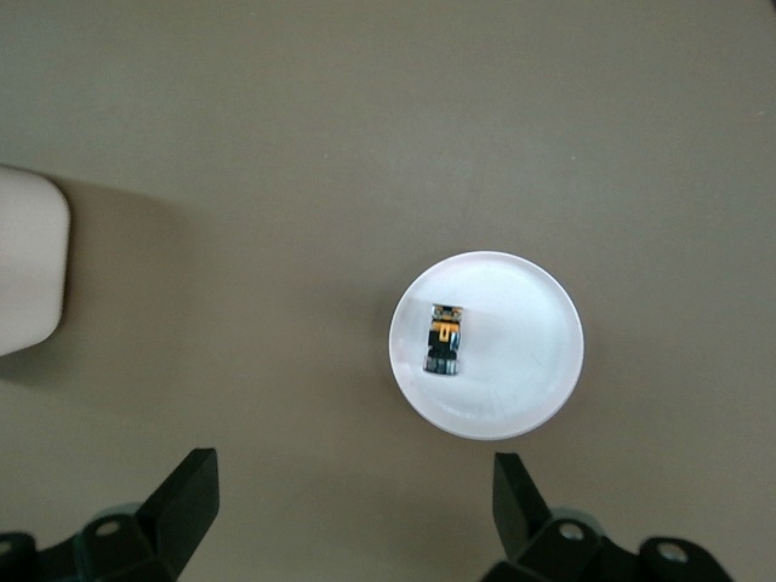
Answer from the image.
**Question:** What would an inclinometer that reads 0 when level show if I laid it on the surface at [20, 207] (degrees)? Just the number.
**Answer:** 74

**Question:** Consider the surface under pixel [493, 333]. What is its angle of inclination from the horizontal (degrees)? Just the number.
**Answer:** 1

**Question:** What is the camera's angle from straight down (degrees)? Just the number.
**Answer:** 12

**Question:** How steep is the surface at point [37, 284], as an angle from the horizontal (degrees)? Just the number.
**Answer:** 80

